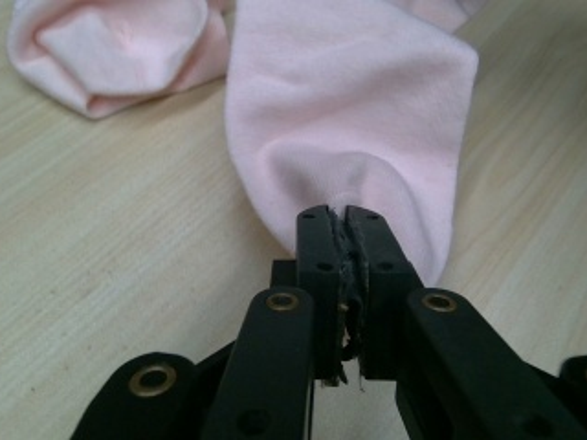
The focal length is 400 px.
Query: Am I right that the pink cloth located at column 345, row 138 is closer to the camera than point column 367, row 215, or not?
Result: no
